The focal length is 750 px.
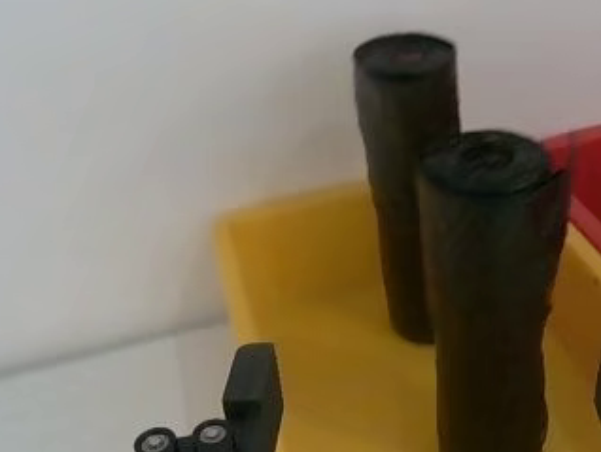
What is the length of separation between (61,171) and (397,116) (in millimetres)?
190

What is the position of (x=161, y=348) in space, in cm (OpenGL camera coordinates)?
(-8.3, -7.6, -46.7)

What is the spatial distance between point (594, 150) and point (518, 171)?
0.754ft

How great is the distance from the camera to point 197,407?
1.369ft

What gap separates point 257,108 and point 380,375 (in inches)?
6.30

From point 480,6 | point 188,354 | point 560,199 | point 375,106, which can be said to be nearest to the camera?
point 560,199

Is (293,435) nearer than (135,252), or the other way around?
(293,435)

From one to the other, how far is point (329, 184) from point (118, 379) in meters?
0.17

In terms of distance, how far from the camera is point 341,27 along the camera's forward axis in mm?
406

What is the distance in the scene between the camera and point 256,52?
40.7cm

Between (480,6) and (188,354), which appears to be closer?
(480,6)

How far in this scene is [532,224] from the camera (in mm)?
243

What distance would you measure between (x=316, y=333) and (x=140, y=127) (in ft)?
0.49

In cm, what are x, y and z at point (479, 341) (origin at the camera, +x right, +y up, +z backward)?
(6.9, -4.4, -28.0)

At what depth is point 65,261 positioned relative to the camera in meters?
0.45

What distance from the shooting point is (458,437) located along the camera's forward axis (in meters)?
0.32

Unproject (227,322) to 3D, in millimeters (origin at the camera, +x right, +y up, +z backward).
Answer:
(-45, -61, -479)

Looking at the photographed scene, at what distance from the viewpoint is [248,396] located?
0.514 ft

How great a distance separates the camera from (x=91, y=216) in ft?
1.44

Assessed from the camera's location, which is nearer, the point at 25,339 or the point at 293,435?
the point at 293,435

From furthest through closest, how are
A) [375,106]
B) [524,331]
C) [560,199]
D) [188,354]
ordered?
[188,354] → [375,106] → [524,331] → [560,199]

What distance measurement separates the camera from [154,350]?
467mm
